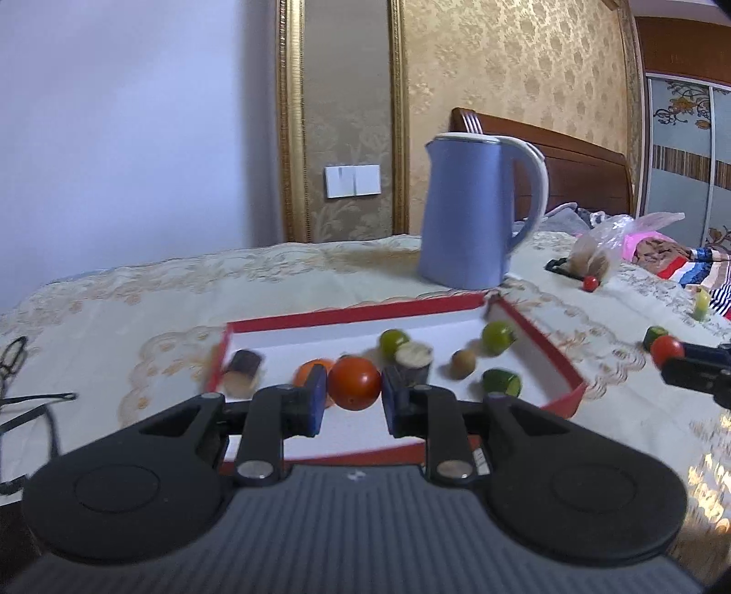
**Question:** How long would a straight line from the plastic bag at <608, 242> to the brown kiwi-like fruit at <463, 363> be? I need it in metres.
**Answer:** 0.389 metres

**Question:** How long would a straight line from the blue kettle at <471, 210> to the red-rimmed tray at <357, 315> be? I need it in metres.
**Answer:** 0.230 metres

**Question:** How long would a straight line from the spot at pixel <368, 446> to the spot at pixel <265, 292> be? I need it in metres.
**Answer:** 0.312 metres

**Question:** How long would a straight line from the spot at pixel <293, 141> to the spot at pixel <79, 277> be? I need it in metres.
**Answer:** 0.630 metres

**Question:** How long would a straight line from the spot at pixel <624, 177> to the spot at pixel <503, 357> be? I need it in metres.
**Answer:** 2.345 metres

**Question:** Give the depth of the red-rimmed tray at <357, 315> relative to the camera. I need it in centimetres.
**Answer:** 37.7 centimetres

